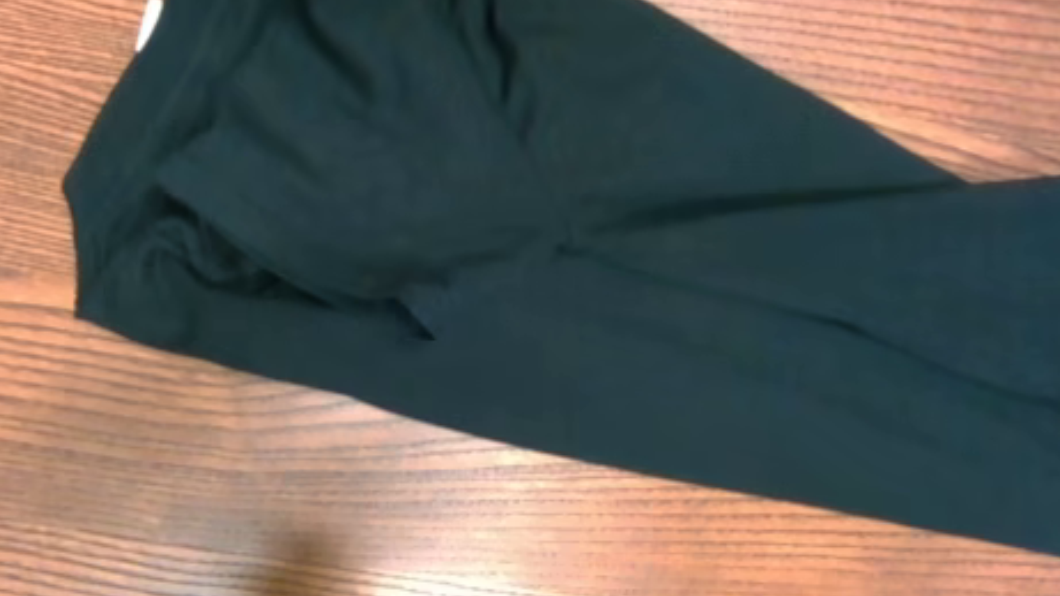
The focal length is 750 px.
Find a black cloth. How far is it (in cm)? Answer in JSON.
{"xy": [456, 201], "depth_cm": 37.3}
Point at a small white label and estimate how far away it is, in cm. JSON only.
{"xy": [143, 33], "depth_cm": 34.6}
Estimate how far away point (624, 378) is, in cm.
39.3
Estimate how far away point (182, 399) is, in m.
0.365
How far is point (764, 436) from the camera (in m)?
0.408
